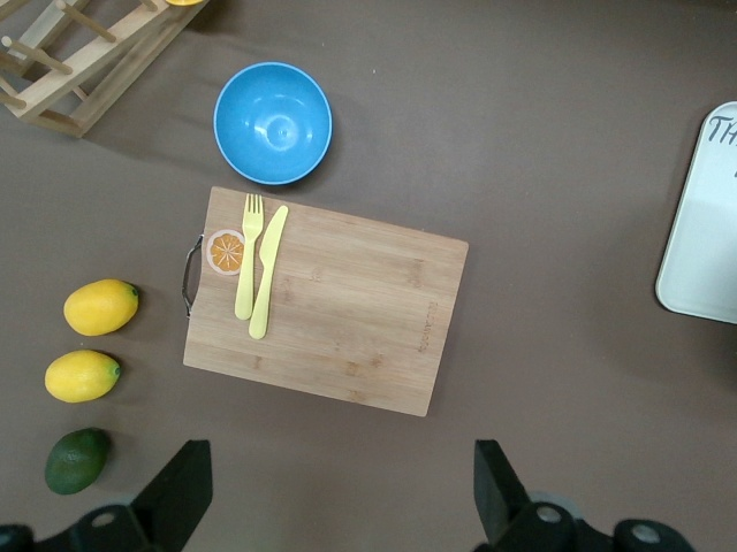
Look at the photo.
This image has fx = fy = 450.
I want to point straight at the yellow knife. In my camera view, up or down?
up

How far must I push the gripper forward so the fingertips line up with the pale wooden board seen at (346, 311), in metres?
approximately 0.406 metres

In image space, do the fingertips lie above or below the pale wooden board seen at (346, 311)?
below

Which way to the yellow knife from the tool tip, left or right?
left

